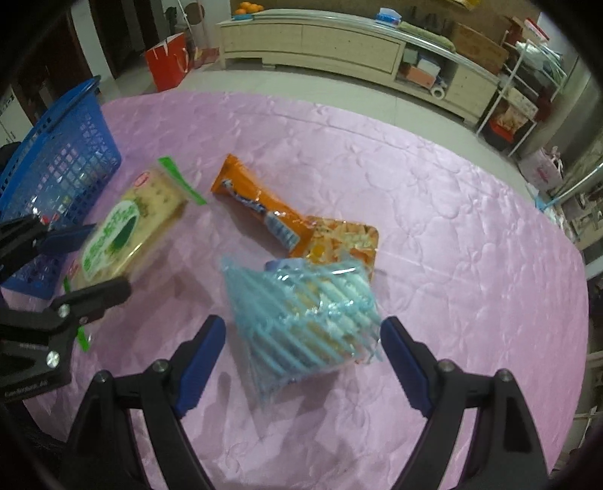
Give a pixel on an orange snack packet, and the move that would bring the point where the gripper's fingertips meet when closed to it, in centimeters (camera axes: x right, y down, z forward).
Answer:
[256,200], offset (-3.3, -7.7, 3.1)

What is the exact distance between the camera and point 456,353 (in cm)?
14.4

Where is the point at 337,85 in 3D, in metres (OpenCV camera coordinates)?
(0.186, -0.903, 0.967)

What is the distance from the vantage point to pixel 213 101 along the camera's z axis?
0.25 metres

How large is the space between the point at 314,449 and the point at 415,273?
152 millimetres

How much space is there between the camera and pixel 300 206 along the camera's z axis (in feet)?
0.61

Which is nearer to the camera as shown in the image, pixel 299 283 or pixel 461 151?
pixel 299 283

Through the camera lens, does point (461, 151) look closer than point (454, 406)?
No

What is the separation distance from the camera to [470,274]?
0.17 metres

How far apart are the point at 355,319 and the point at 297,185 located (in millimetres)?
129

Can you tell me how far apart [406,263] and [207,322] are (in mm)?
148

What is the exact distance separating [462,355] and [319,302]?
0.456ft

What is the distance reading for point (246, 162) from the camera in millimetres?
204

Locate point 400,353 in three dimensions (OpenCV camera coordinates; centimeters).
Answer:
(4.2, 4.2, 8.7)

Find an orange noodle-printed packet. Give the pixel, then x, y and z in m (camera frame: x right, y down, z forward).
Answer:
[347,241], at (0.032, -0.010, 0.161)

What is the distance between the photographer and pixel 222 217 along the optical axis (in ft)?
0.59

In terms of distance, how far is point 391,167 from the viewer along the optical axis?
0.21 meters

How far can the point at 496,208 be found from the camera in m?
0.20

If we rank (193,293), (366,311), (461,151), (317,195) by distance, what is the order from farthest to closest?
1. (461,151)
2. (317,195)
3. (193,293)
4. (366,311)
